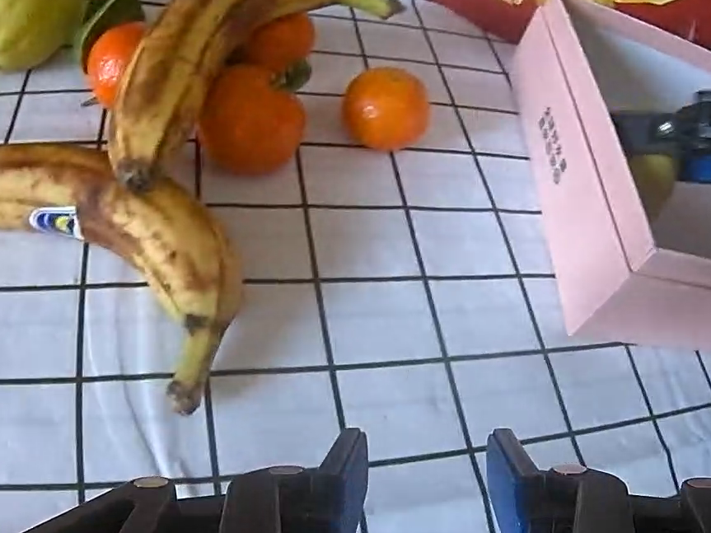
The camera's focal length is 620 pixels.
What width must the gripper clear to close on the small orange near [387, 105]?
4.1 cm
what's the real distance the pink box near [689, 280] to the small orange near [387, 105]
15.7 cm
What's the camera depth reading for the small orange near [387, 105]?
27.9 cm
